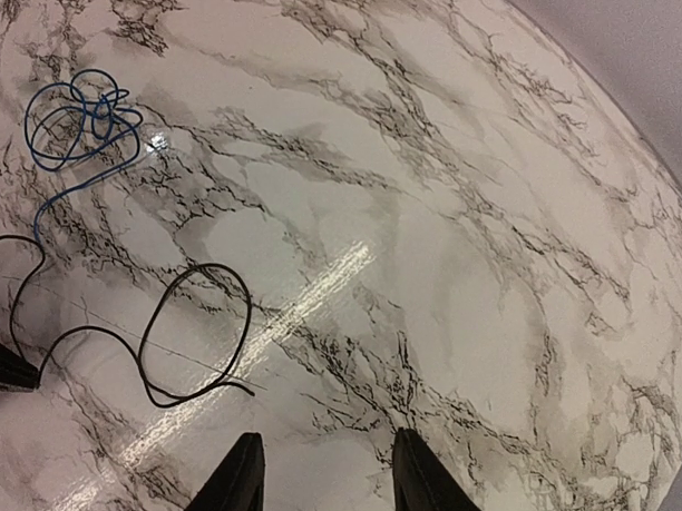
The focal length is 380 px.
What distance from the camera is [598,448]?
21.1cm

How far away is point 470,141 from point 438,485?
0.238 meters

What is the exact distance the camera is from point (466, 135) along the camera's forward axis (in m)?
0.256

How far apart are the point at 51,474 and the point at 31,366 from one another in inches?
2.97

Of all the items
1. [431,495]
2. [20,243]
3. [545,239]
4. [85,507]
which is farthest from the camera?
[545,239]

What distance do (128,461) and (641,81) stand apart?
1.751ft

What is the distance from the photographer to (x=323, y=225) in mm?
221

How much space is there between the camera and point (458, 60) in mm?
277

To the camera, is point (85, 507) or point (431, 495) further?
point (85, 507)

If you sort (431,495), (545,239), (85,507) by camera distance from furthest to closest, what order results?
(545,239) → (85,507) → (431,495)

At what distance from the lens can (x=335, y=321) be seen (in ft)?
0.681

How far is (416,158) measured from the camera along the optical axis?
24.3 cm

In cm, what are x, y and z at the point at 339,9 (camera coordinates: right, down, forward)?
(0.0, -20.3, 27.3)

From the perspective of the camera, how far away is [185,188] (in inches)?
8.41

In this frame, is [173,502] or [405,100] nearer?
[173,502]

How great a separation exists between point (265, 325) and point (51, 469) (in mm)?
162

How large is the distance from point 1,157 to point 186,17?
0.181 meters

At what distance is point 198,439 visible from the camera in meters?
0.179

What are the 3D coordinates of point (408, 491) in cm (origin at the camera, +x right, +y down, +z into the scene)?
(1.7, 5.9, 8.3)

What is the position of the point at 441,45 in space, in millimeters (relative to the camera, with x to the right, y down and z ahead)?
(85, -174, 279)

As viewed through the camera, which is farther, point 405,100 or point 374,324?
point 405,100

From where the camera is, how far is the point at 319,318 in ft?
0.677

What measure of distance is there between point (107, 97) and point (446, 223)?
249 mm
